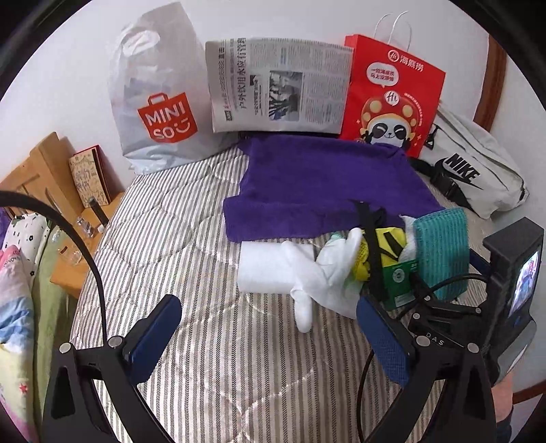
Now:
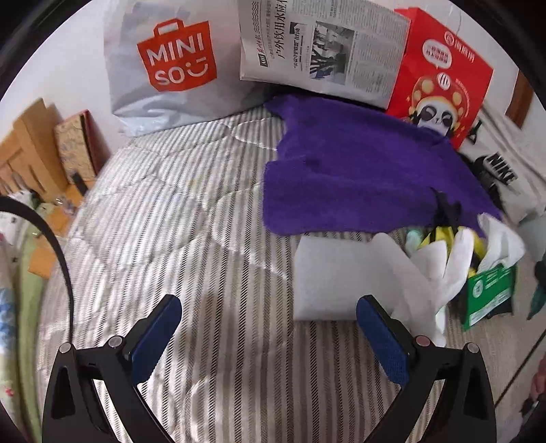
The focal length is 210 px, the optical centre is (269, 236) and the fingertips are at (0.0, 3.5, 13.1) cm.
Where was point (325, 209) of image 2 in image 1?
[265, 225]
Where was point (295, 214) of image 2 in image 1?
[244, 230]
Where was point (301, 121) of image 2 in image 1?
[258, 160]
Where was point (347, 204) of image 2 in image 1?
[281, 220]
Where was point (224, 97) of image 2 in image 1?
[205, 144]
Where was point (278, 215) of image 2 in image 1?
[233, 231]
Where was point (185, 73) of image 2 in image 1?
[174, 130]
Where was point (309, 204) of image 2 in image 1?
[253, 223]
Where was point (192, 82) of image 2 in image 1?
[180, 136]
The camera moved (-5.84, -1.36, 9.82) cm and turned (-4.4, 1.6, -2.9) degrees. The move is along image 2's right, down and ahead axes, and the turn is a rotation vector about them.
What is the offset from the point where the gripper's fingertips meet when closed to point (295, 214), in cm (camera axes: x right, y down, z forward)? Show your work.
Same point in image 1: (244, 230)
Lens distortion: small
Corrected for the turn = (244, 230) rotated by (4.4, -1.6, 2.9) degrees = (239, 212)
Shift in x = 239 - 295 = -56 px
Pixels from centre = 239 - 269 = -30 px
Depth = (focal length * move right - pixels from centre * move ahead) / shift = (210 * (-5.84) - (-30) * 9.82) / (-56) = (-1226.4 - (-294.6)) / (-56) = -931.8 / (-56) = 16.6 cm
Right of the camera = (x - centre x) * depth / focal length = (295 - 269) * 16.6 / 210 = 2.1 cm
Down from the camera = (y - centre y) * depth / focal length = (214 - 236) * 16.6 / 210 = -1.7 cm
From the fingertips = (right, down, depth) - fingertips = (2.1, -1.7, 16.6) - (0.0, 3.5, 13.1) = (2.1, -5.2, 3.5) cm
Between the fingers? no
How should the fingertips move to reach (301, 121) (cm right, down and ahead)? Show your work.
Same point in image 1: (258, 160)
Lens distortion: too large to triangulate
Estimated depth ~ 22.6 cm
Right of the camera ~ 3.9 cm
Down from the camera ~ -14.0 cm
From the fingertips = (right, down, depth) - fingertips = (3.9, -14.0, 22.6) - (0.0, 3.5, 13.1) = (3.9, -17.5, 9.5) cm
Between the fingers? no
